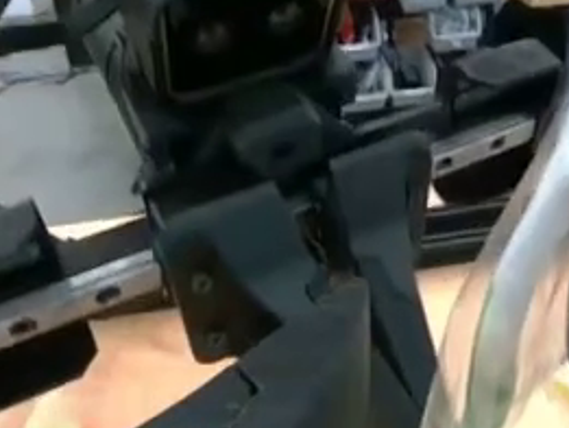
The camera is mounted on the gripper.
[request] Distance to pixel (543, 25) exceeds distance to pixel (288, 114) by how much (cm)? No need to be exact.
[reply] 216 cm.
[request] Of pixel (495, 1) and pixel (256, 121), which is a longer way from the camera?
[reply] Pixel (495, 1).
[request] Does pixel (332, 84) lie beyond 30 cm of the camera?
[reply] No.
